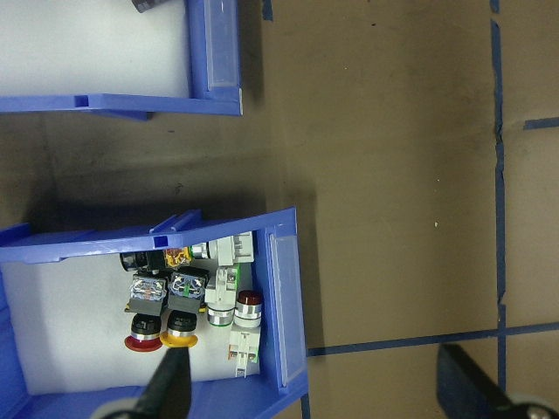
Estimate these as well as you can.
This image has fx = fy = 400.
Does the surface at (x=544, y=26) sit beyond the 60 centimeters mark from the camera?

no

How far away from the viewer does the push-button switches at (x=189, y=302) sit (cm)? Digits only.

39.7

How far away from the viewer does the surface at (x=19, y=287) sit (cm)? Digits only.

42.5

